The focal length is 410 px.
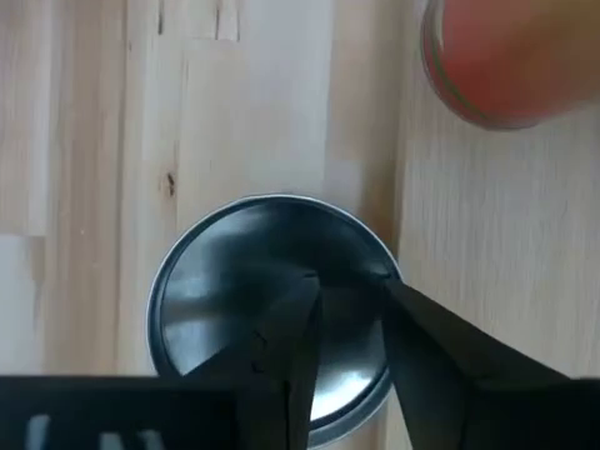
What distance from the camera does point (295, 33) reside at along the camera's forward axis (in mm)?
195

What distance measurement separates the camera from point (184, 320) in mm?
164

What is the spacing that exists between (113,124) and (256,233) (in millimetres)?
92

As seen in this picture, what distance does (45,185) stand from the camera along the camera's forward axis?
0.194 m

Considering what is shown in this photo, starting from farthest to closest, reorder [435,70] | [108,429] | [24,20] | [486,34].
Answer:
[24,20], [435,70], [486,34], [108,429]

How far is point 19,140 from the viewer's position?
7.59 inches

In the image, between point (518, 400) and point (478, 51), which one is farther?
point (478, 51)

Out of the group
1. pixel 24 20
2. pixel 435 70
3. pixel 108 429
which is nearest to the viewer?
pixel 108 429

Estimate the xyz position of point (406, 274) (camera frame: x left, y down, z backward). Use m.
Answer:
(-0.042, 0.020, -0.159)

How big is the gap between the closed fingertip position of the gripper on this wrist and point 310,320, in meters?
0.030

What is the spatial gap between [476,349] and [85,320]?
0.622 feet

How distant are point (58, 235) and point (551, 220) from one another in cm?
22.0

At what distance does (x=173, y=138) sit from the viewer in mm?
195

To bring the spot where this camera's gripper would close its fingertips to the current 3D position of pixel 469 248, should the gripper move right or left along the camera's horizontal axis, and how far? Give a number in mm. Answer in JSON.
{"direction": "right", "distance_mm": 53}

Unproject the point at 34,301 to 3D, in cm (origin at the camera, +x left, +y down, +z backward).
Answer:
(12.7, 3.7, -19.7)

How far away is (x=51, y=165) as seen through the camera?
7.64 inches

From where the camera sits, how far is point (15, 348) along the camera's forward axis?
0.197m

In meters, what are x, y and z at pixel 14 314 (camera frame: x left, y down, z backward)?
(0.137, 0.043, -0.197)

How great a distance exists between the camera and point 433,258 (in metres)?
0.158

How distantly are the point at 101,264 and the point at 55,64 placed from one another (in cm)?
9.6

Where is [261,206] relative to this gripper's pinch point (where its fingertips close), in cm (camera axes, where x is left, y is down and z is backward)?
(2.9, -2.7, -5.7)

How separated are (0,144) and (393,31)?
19.5cm

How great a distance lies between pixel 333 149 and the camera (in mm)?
198

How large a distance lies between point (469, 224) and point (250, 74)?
0.400ft

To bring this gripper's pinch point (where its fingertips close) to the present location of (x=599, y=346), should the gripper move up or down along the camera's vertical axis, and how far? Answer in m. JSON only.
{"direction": "down", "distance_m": 0.031}

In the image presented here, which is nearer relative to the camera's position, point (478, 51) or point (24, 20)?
point (478, 51)
